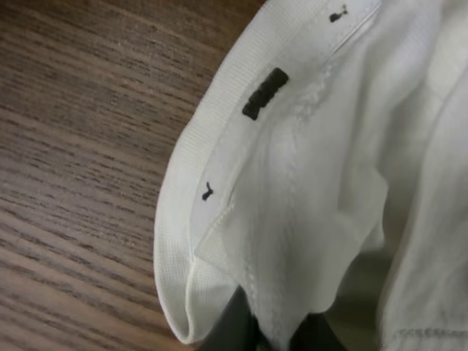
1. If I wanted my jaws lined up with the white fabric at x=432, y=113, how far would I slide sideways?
That's 0.04 m right.
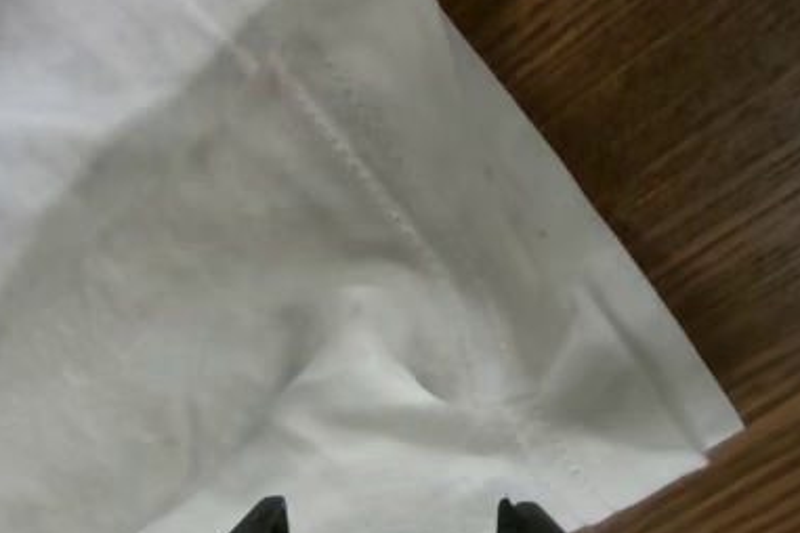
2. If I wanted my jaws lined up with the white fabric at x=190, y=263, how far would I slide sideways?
That's 0.04 m left.
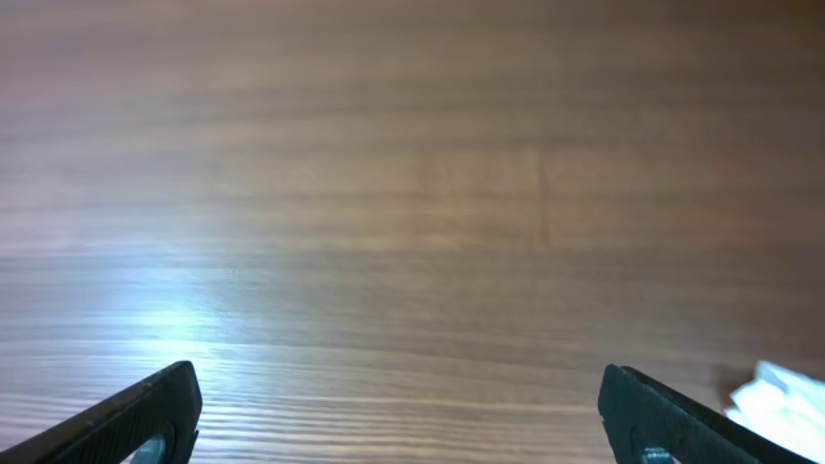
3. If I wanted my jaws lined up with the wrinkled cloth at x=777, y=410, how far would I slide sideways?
That's 0.24 m right.
